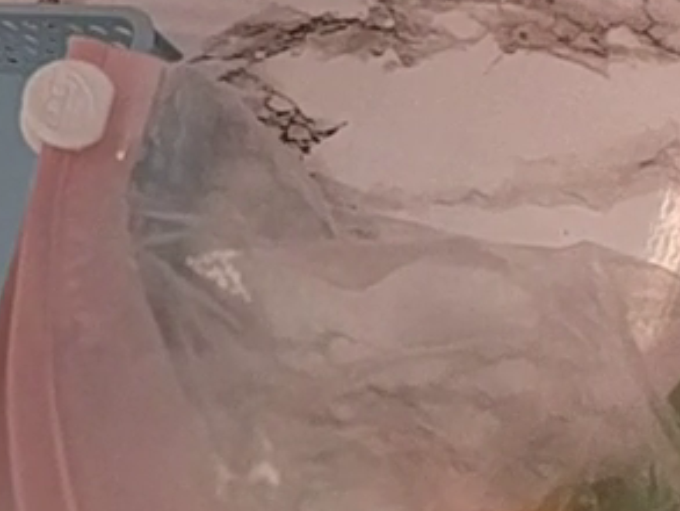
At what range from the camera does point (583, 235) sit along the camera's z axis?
0.312 m

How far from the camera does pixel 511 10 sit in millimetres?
343

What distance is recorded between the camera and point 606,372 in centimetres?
28.7

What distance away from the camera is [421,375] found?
314 millimetres

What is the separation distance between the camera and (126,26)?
0.320 metres

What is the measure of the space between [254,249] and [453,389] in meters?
0.107

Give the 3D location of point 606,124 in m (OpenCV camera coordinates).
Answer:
(0.111, -0.054, 0.318)

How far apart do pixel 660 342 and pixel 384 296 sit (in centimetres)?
11.2

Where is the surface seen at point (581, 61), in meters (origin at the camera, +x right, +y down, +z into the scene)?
(0.105, -0.082, 0.327)

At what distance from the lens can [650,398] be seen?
275mm

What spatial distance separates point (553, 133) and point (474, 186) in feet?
0.133

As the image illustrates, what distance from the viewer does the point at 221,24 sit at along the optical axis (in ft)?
1.302

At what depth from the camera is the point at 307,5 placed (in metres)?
0.380

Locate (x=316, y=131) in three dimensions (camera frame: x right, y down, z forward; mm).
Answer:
(-10, -56, 364)

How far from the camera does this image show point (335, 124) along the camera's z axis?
0.361 metres

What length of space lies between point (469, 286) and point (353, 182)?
0.072 m
